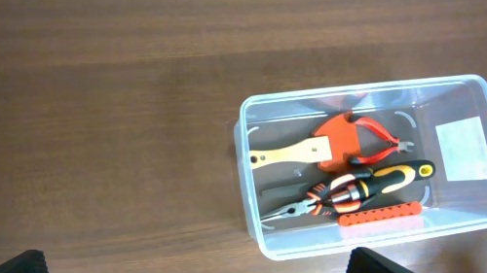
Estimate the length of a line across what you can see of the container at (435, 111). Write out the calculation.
Real span ≈ 19.3 cm
Edge pixels: (364, 84), (382, 245)
Span in the image = sqrt((382 - 364)^2 + (245 - 84)^2) = 162 px
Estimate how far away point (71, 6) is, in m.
0.464
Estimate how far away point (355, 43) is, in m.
0.490
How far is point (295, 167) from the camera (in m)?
0.456
